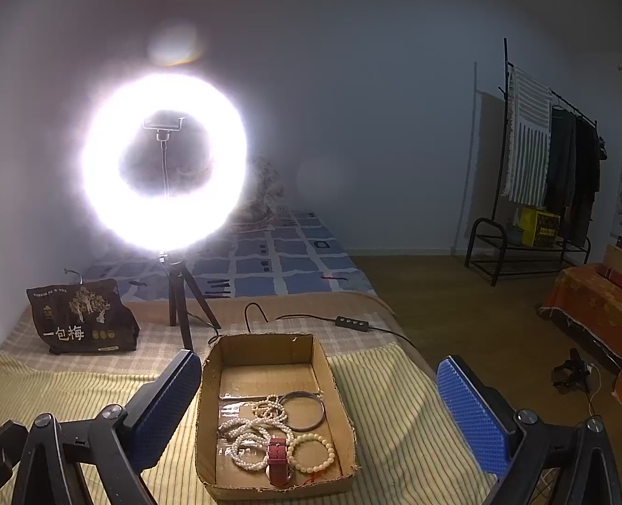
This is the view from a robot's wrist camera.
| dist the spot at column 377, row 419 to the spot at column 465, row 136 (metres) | 2.09 |
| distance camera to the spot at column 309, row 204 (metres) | 1.80 |
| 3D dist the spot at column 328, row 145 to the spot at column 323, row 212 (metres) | 0.44 |
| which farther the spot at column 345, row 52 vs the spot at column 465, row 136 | spot at column 465, row 136 |
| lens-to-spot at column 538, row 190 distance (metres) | 1.55 |
